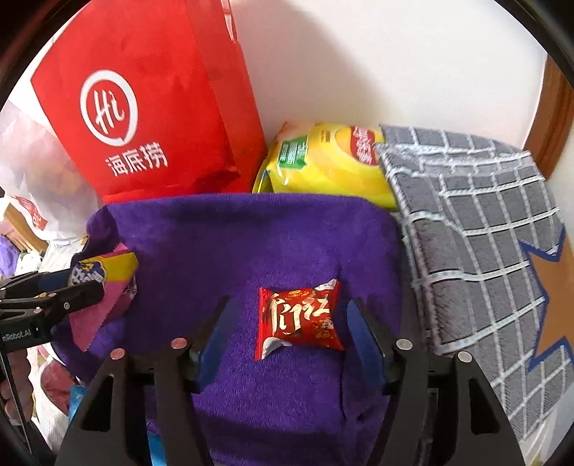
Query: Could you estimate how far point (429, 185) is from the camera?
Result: Approx. 14.7 cm.
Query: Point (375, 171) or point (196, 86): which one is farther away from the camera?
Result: Point (375, 171).
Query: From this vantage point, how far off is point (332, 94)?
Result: Approx. 21.6 cm.
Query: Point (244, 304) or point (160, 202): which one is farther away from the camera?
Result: Point (160, 202).
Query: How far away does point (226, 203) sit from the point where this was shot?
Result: Approx. 19.5 cm.
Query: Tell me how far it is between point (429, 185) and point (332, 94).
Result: Approx. 16.0 cm.
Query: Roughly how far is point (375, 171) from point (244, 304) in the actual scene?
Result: Approx. 16.7 cm.
